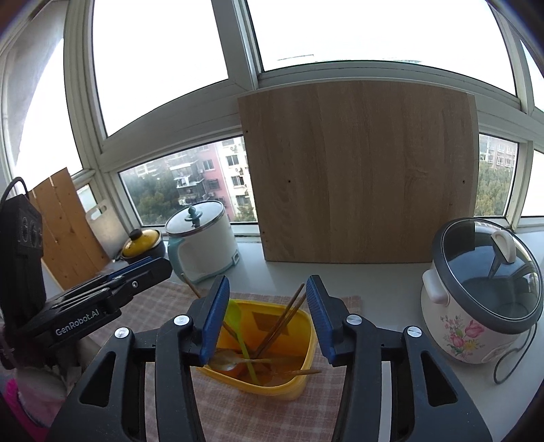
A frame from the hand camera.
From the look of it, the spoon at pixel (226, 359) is 25cm from the camera.
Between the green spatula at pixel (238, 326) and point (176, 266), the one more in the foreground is the green spatula at pixel (238, 326).
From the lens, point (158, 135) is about 52cm away.
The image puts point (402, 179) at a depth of 36cm.
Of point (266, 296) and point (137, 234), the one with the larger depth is point (137, 234).
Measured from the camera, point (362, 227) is 43cm away.
